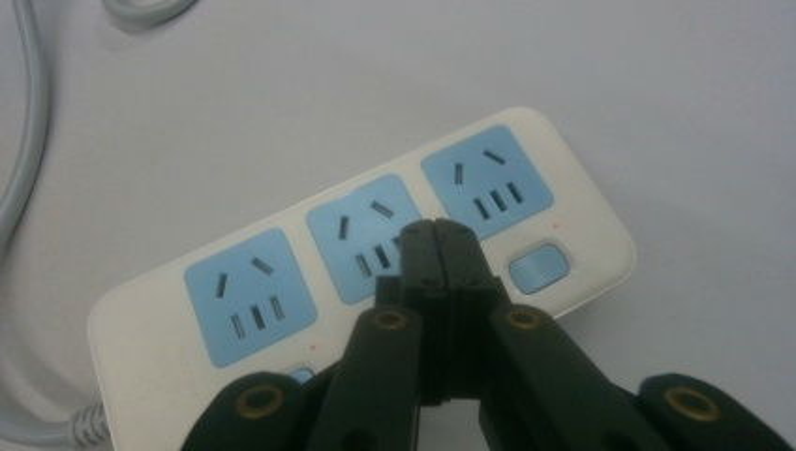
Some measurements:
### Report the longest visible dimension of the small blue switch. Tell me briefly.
19 mm or so.

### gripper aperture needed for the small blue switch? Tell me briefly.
Somewhere near 11 mm.

